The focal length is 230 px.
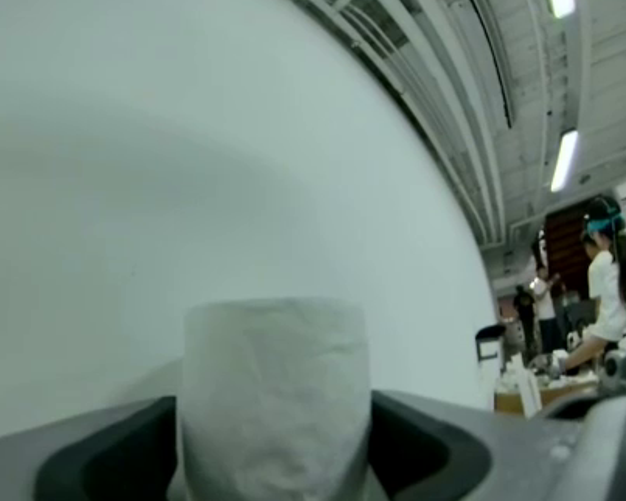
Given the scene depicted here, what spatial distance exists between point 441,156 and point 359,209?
1.889m

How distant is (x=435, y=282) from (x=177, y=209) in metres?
0.637

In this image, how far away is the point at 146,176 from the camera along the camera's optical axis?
0.417 ft

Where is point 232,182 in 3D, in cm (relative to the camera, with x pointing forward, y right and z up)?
(18.8, -6.6, 5.8)

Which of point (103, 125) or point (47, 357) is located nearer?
point (47, 357)

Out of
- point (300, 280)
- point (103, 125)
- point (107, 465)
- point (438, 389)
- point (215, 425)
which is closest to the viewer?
point (107, 465)

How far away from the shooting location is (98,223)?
0.313 ft

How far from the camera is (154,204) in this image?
0.416 ft

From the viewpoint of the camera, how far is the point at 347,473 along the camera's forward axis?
5.6 cm

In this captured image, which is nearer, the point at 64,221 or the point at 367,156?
the point at 64,221

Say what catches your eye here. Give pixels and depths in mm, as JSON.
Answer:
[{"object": "roll", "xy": [274, 448], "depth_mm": 48}]

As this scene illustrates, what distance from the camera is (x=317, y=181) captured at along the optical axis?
0.977ft

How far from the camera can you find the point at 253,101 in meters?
0.256

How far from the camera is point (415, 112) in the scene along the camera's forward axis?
1451 mm

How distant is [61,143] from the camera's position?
85mm

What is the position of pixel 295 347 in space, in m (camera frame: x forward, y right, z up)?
(0.057, -0.004, -0.025)

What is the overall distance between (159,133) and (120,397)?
0.178 meters
